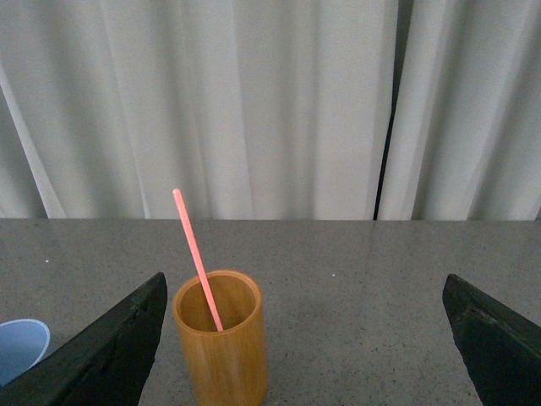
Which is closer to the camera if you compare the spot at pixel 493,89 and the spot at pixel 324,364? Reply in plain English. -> The nearer one is the spot at pixel 324,364.
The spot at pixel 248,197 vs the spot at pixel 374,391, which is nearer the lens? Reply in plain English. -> Pretty sure it's the spot at pixel 374,391.
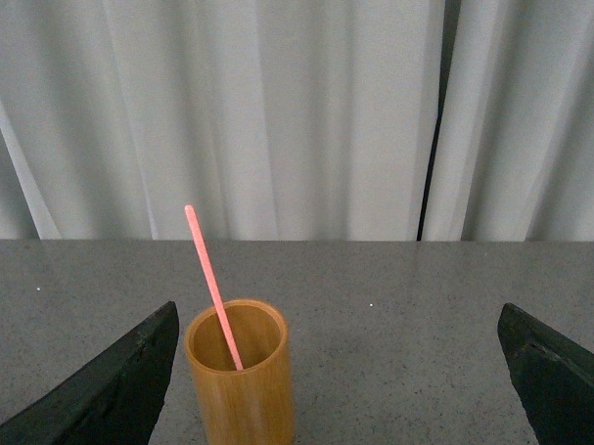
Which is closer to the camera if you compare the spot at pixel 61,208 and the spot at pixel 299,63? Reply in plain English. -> The nearer one is the spot at pixel 299,63.
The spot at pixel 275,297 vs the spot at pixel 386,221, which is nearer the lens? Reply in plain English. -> Pretty sure it's the spot at pixel 275,297.
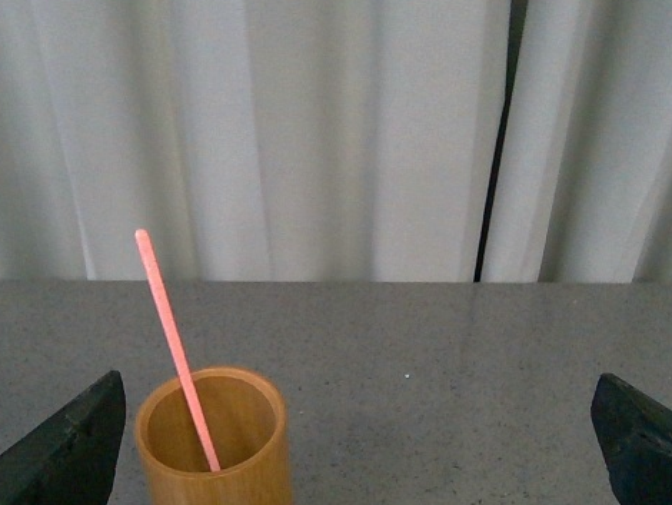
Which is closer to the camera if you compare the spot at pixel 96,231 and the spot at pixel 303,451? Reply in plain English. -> The nearer one is the spot at pixel 303,451.
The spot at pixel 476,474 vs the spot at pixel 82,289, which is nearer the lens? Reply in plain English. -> Pretty sure it's the spot at pixel 476,474.
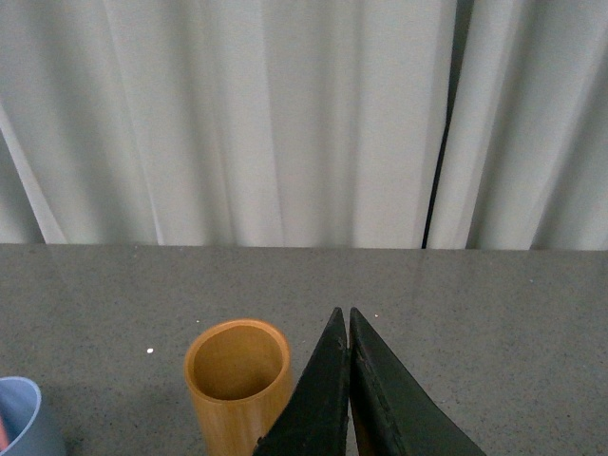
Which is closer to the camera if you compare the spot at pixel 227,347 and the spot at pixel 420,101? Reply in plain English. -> The nearer one is the spot at pixel 227,347.
